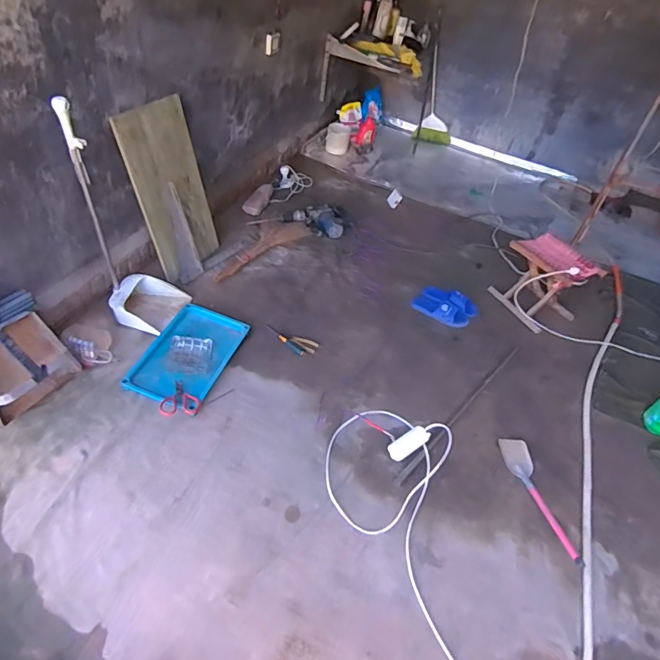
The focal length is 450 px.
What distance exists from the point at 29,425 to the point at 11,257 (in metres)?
0.540

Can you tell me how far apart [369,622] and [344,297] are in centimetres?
119.1

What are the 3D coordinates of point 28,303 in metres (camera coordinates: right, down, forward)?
(-1.009, -0.088, 1.438)

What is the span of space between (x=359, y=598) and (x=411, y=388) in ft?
2.324

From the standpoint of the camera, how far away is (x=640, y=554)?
1345mm

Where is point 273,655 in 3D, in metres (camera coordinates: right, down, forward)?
(-0.134, 0.762, 1.076)

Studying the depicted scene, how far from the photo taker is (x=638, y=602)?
127.9 cm

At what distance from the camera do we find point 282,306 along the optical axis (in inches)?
73.46

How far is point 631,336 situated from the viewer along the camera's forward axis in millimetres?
1966

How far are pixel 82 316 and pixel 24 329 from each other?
0.909 feet

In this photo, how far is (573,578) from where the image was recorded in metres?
1.270

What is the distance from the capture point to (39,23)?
1127 mm

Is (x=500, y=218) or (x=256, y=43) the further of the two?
(x=500, y=218)

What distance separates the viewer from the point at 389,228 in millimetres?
2377

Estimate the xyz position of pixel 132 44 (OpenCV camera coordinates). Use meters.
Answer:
(-0.652, -0.942, 1.405)

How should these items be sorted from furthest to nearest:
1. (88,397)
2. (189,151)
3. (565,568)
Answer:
1. (189,151)
2. (88,397)
3. (565,568)

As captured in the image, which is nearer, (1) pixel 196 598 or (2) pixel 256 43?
(1) pixel 196 598

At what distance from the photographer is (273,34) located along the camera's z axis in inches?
78.92

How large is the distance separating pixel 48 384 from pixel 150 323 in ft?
1.303

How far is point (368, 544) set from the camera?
1.248 m

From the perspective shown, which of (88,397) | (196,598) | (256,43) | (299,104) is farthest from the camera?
(299,104)

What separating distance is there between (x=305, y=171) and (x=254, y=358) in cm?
143.3

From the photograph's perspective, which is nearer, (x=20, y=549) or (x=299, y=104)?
(x=20, y=549)
